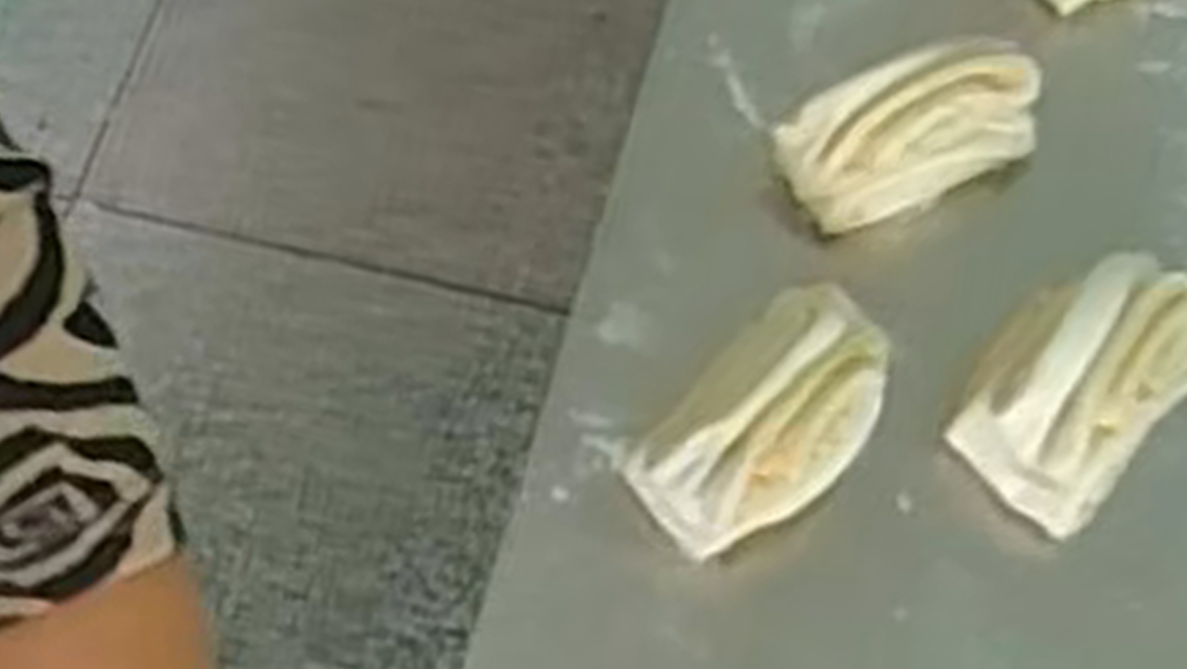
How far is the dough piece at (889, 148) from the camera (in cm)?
69.9
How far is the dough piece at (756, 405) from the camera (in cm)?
64.0
